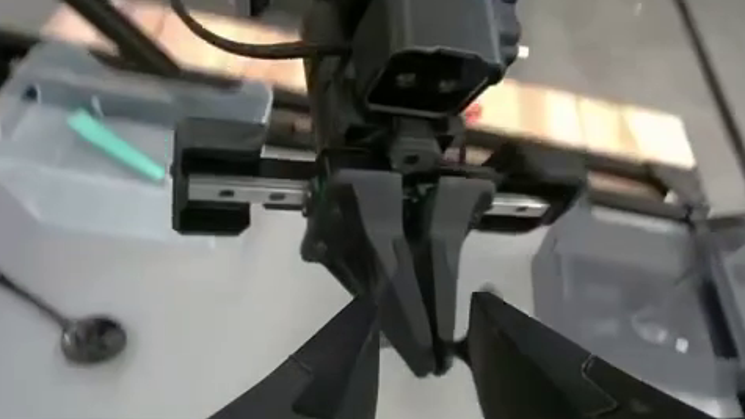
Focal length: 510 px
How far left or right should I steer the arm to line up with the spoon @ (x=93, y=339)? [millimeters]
224 mm to the left
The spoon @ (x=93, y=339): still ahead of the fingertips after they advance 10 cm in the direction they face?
Yep
